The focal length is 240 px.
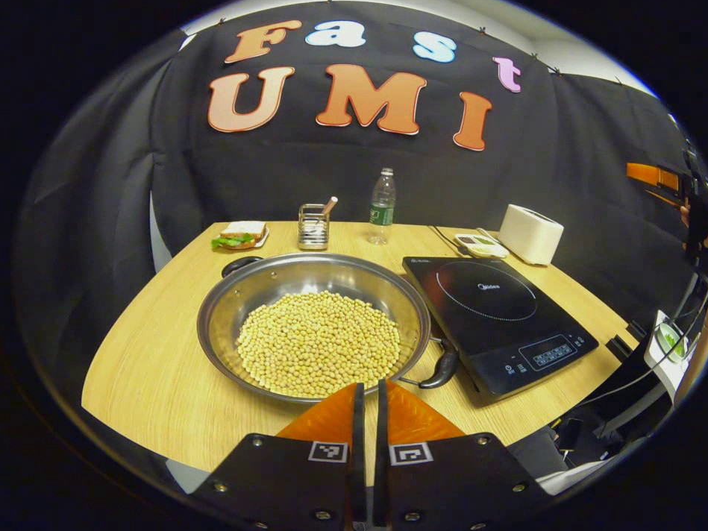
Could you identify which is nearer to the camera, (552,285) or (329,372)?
(329,372)

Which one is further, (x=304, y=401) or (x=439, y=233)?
(x=439, y=233)

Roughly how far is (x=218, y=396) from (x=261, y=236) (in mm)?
462

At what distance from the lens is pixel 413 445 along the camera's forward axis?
6.5 cm

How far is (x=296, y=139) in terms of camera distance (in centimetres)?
70.6

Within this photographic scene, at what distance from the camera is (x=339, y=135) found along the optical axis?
715 mm

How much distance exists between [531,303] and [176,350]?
0.579m

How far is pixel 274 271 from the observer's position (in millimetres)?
361

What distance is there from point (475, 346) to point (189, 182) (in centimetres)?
108.0

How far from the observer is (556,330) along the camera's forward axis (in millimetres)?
269

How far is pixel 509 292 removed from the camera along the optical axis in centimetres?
36.7

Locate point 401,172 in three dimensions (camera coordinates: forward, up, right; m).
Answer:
(0.817, 0.395, 0.171)

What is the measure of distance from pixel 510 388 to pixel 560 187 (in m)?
1.238

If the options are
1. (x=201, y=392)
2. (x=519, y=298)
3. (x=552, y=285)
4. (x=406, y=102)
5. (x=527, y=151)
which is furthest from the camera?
(x=527, y=151)

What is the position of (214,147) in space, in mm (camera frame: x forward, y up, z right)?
(678, 503, -533)

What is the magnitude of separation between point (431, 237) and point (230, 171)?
2.549 ft

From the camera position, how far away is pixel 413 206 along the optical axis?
0.900 meters

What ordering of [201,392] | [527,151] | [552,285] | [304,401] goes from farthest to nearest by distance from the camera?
[527,151]
[552,285]
[201,392]
[304,401]

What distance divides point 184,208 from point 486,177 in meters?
1.281

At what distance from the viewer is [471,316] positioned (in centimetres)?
30.9

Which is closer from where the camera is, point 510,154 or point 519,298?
point 519,298

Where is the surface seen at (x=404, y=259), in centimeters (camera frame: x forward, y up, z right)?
(46.1, 1.3, 10.0)

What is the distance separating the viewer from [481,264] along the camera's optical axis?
1.526 feet
